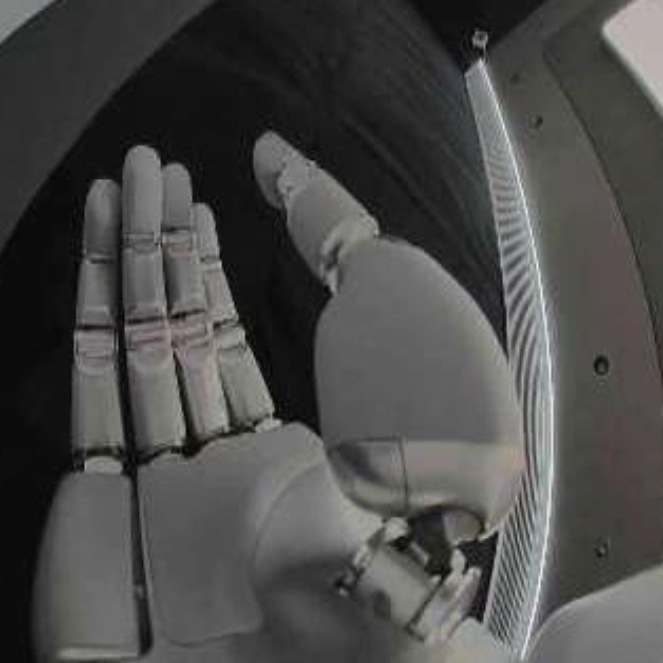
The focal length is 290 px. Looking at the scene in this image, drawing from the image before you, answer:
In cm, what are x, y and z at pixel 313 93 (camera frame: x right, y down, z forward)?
(-4.3, -64.8, 83.8)

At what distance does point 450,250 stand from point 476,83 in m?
1.910

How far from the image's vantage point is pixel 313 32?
0.893 metres

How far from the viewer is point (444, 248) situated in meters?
1.201

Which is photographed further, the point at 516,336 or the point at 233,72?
the point at 516,336

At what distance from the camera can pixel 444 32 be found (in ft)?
6.416

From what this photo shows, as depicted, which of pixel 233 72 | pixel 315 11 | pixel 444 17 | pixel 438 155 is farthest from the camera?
pixel 444 17

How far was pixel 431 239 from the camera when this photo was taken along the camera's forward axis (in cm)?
114.4

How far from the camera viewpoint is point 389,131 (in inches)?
42.71

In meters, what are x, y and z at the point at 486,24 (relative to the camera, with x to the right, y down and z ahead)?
(1.520, -2.054, 1.753)

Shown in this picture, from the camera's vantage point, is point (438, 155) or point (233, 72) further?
point (438, 155)

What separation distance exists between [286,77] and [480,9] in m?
2.305

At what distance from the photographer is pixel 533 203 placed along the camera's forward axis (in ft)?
4.994

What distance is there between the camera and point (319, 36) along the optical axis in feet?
3.000

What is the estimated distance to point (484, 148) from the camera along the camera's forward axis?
1929mm

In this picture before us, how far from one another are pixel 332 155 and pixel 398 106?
23.92 inches

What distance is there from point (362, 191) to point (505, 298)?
1.202 metres

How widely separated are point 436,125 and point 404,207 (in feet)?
2.422

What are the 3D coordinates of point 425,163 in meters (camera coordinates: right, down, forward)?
(0.467, -0.614, 1.234)

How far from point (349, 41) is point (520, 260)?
139.1 cm

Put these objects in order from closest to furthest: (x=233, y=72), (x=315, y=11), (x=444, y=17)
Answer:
(x=233, y=72), (x=315, y=11), (x=444, y=17)

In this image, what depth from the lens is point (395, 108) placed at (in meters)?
1.161
